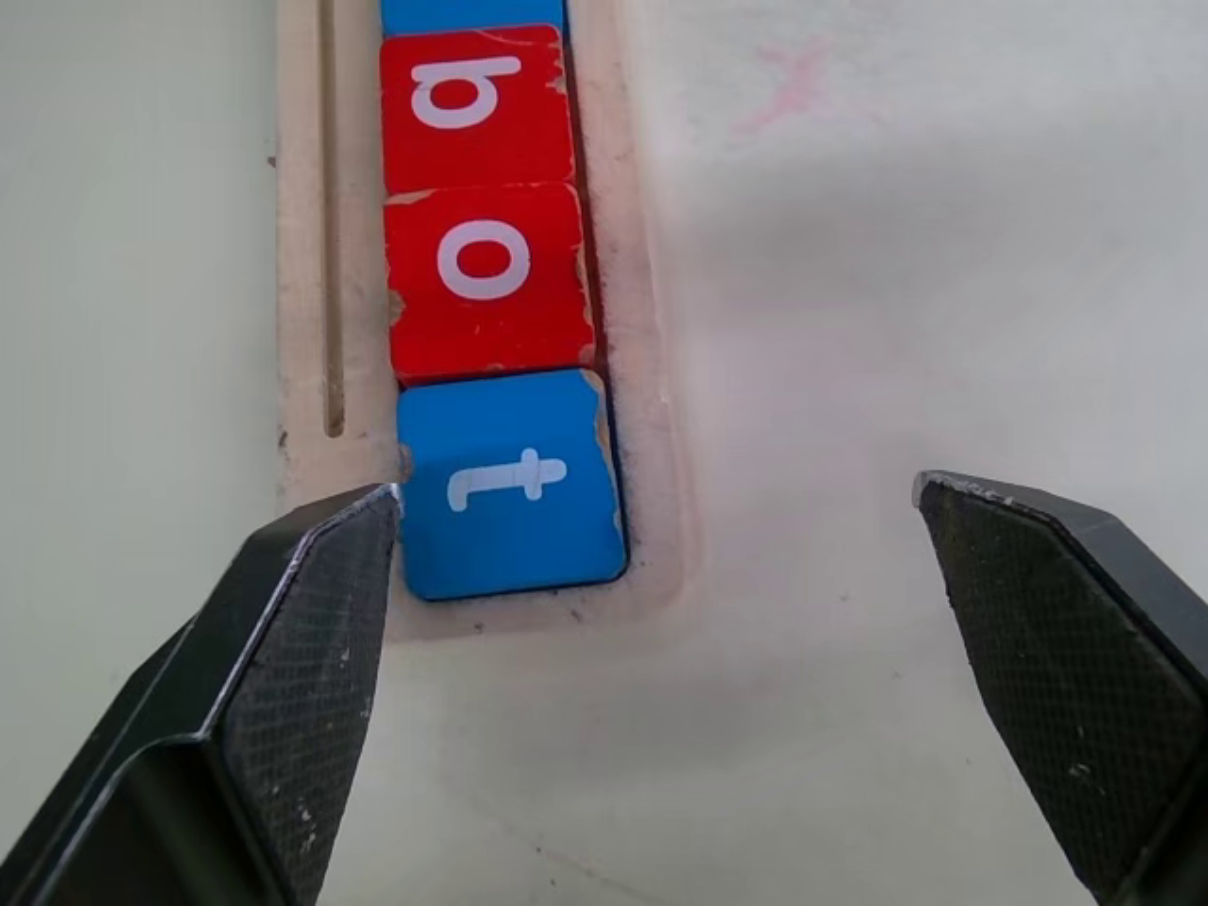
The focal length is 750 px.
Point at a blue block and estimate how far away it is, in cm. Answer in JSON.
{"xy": [510, 491], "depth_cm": 10.8}
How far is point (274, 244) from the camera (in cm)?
12.5
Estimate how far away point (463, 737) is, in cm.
10.7
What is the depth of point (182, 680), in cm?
6.0
